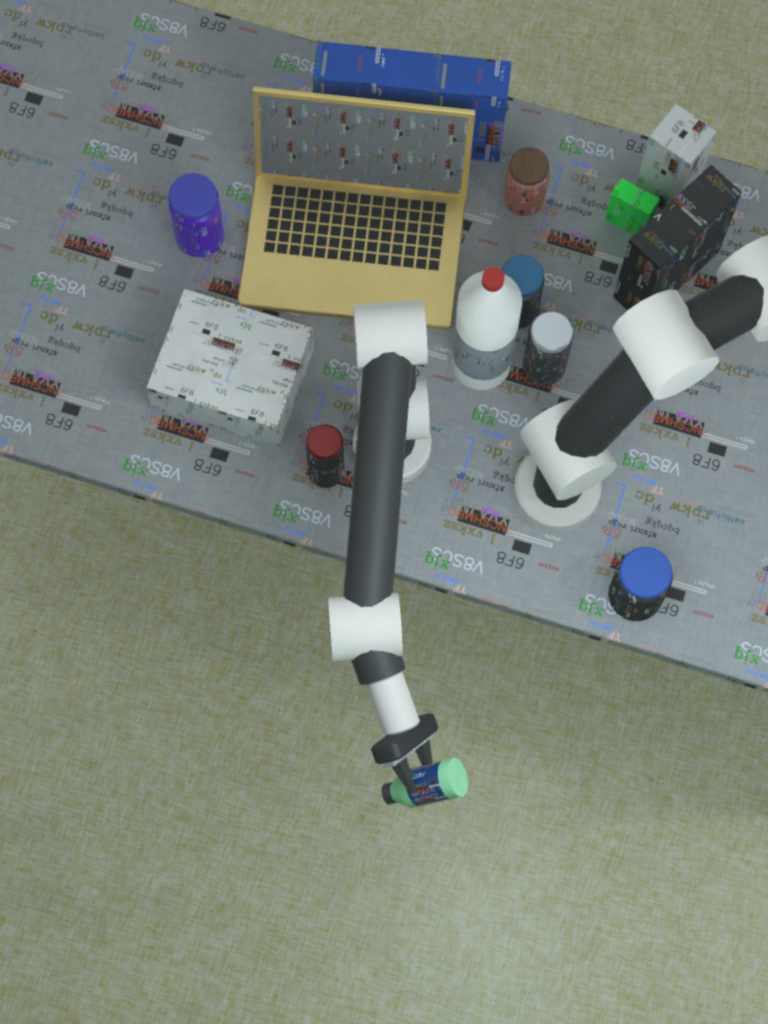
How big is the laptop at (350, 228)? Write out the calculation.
Actual size ≈ 32.3 cm
Opposite edges: (341, 317), (364, 98)
Size in pixels = √((364 − 341)² + (317 − 98)²) = 220 px
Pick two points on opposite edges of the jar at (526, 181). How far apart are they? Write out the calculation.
Actual size ≈ 6.0 cm
Opposite edges: (506, 178), (546, 184)
Size in pixels = √((546 − 506)² + (184 − 178)²) = 40 px
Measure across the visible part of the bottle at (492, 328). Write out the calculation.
Actual size ≈ 8.6 cm
Opposite edges: (455, 325), (516, 331)
Size in pixels = √((516 − 455)² + (331 − 325)²) = 61 px
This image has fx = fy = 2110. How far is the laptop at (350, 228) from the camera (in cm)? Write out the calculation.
Depth = focal length × actual size ÷ size in pixels = 2110 × 32.3 ÷ 220 = 309.8 cm
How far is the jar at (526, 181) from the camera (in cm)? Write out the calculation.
Depth = focal length × actual size ÷ size in pixels = 2110 × 6.0 ÷ 40 = 316.5 cm
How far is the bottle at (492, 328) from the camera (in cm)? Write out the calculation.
Depth = focal length × actual size ÷ size in pixels = 2110 × 8.6 ÷ 61 = 297.5 cm
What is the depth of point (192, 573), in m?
3.826
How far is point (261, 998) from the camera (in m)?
3.604
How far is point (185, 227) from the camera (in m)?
3.065
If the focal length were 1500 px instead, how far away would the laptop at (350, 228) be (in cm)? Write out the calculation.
Depth = focal length × actual size ÷ size in pixels = 1500 × 32.3 ÷ 220 = 220.2 cm
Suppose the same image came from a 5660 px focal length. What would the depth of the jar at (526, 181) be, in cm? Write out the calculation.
Depth = focal length × actual size ÷ size in pixels = 5660 × 6.0 ÷ 40 = 849.0 cm
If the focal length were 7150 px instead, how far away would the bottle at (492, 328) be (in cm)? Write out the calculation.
Depth = focal length × actual size ÷ size in pixels = 7150 × 8.6 ÷ 61 = 1008.0 cm
